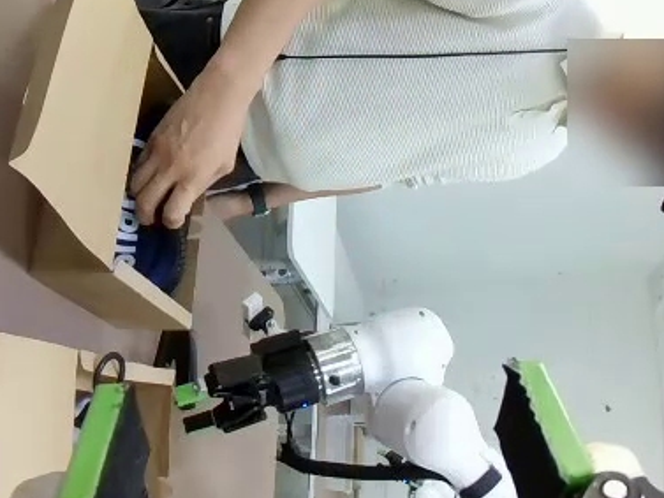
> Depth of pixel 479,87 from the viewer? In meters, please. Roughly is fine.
0.86 meters
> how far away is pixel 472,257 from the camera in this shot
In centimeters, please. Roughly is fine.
380 centimeters
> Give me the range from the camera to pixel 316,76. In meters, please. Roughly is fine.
0.89 meters
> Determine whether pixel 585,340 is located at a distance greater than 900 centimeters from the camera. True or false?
False
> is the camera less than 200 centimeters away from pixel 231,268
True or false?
True
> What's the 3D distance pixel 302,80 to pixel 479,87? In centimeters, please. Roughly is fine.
25 centimeters
